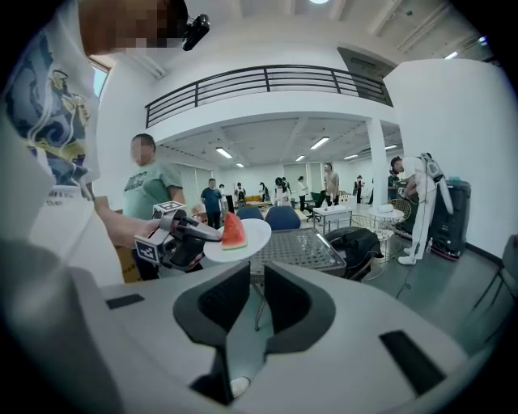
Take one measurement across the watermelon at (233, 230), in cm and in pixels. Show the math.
Real size ≈ 4.2 cm
Edges: (223, 230), (244, 230)
Size in the image = 244 - 223 = 21 px
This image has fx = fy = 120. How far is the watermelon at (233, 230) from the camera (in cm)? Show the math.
Depth = focal length × real size / size in the image = 120 × 4.2 / 21 = 24.0 cm
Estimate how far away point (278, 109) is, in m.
1.797
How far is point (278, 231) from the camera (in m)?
1.163
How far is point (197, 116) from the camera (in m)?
1.894
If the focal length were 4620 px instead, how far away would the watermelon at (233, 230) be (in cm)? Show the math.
Depth = focal length × real size / size in the image = 4620 × 4.2 / 21 = 924.0 cm
